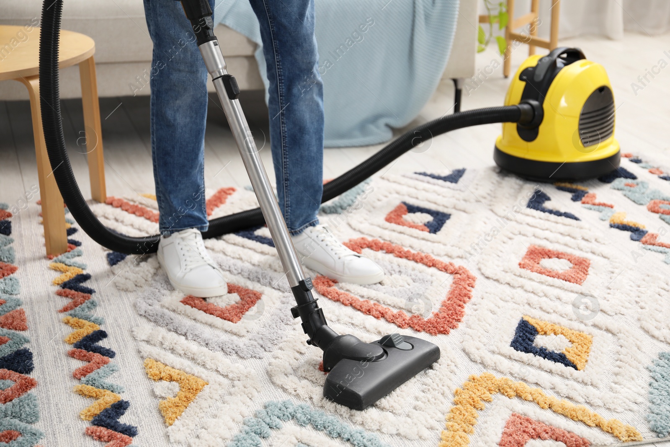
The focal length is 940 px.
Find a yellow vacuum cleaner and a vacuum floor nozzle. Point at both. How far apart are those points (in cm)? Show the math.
Yellow vacuum cleaner: pixel (561, 119), depth ≈ 261.1 cm
Vacuum floor nozzle: pixel (378, 371), depth ≈ 182.2 cm
Offset across the image ≈ 79.1 cm
Depth offset = 261.1 - 182.2 = 78.9 cm
Total distance = √(offset across the image² + depth offset²) = √(79.1² + 78.9²) = 111.7 cm
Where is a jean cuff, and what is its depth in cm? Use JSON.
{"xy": [185, 228], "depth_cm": 222.5}
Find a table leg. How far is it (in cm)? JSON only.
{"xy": [47, 179], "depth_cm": 223.2}
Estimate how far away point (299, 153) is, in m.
2.140
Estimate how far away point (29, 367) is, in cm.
189.9
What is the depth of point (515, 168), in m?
2.728
